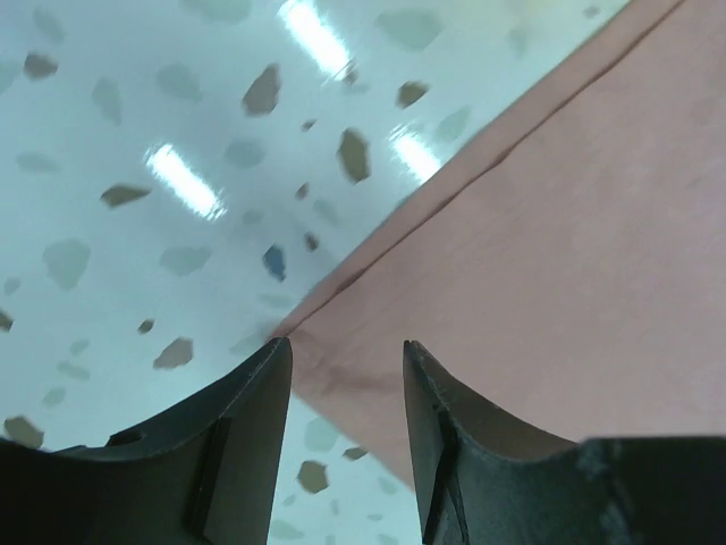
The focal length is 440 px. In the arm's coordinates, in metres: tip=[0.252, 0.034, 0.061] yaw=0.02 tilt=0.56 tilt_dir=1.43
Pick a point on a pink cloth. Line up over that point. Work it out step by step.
Pink cloth: at (563, 286)
Where the gripper would land: (339, 297)
Offset right in the picture ≈ 0.106 m
Offset up in the picture ≈ 0.002 m
Picture right, in the arm's axes = (cos(yaw), sin(yaw)) = (cos(0.02), sin(0.02)) = (1.000, 0.020)
Picture up, in the arm's axes = (-sin(yaw), cos(yaw)) = (-0.020, 1.000)
Move = offset right × picture right + offset up × picture up = 0.106 × (1.000, 0.020) + 0.002 × (-0.020, 1.000) = (0.106, 0.004) m
New position = tip + move = (0.252, 0.034) + (0.106, 0.004) = (0.358, 0.038) m
Length of the move = √(0.106² + 0.004²) = 0.106 m
Lined up before moving (within 0.02 m)? 0.106 ≥ 0.02, so no
